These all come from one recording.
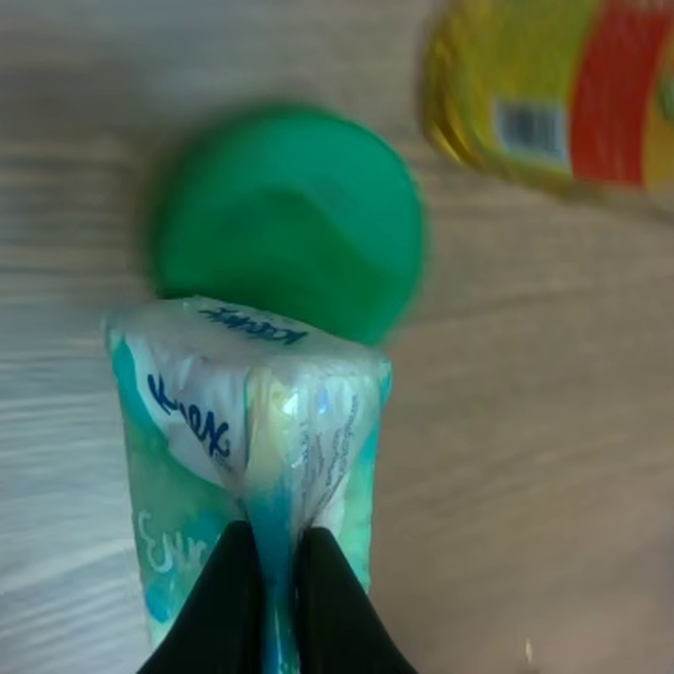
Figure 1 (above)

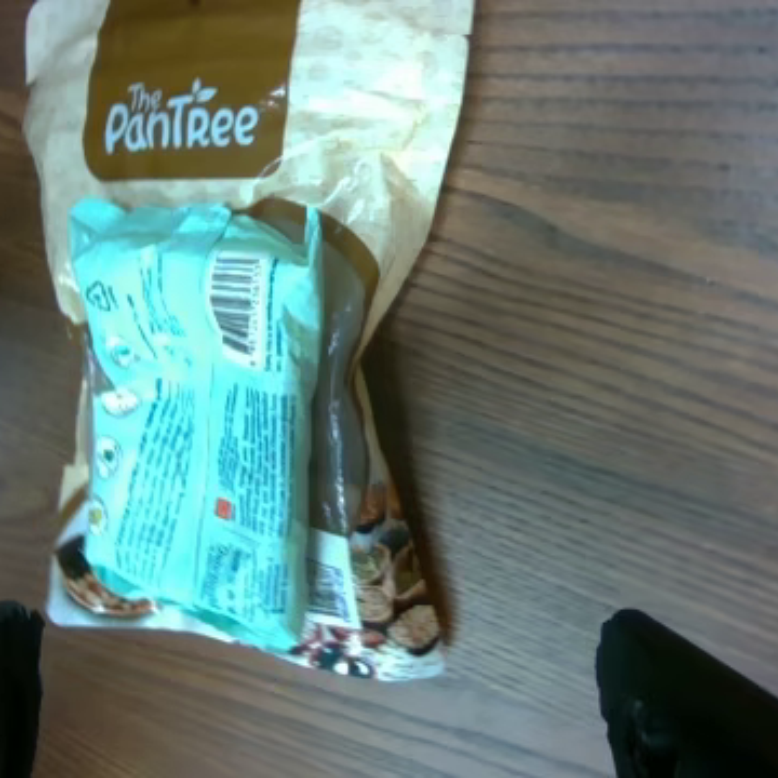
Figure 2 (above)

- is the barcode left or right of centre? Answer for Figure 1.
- Right.
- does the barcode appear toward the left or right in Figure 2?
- Left.
